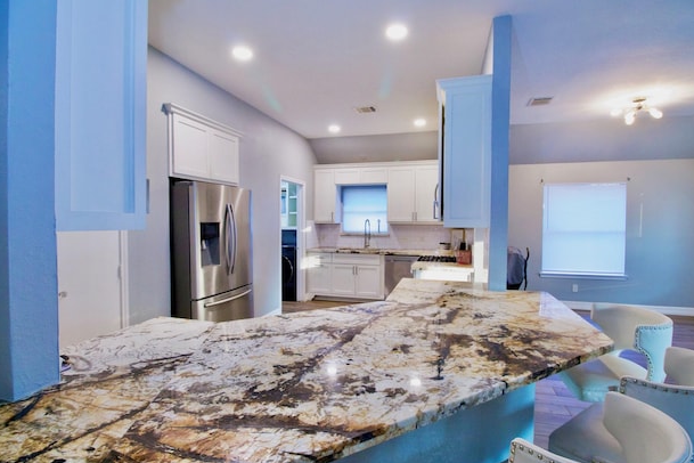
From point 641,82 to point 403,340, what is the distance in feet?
12.9

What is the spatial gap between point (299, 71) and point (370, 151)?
2.76m

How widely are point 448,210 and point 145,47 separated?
1.93 meters

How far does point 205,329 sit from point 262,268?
121 inches

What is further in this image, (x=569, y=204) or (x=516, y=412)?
(x=569, y=204)

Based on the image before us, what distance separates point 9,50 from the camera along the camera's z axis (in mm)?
793

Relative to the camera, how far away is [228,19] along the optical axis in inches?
94.0

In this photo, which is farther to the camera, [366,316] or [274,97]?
[274,97]

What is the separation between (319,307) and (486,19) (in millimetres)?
4179

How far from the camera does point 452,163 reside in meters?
2.39

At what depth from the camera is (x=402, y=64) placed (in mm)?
3031

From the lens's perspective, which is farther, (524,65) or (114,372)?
(524,65)

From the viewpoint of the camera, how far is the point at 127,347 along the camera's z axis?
1209mm

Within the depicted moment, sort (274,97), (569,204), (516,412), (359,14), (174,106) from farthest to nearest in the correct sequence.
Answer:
(569,204)
(274,97)
(174,106)
(359,14)
(516,412)

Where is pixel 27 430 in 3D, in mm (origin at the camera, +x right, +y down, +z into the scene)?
(-662, 413, 724)

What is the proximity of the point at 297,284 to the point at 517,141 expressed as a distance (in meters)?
4.09

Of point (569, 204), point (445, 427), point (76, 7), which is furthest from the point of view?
point (569, 204)

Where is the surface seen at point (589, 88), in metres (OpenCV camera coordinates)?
(2.53, -1.49, 3.55)

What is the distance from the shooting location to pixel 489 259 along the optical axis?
7.52 ft

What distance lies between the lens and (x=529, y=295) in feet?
6.89

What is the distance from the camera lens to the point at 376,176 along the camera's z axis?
19.1 feet

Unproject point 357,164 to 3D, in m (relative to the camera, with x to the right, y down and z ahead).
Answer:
(0.18, -1.14, 5.90)

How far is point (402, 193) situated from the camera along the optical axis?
5.68 metres
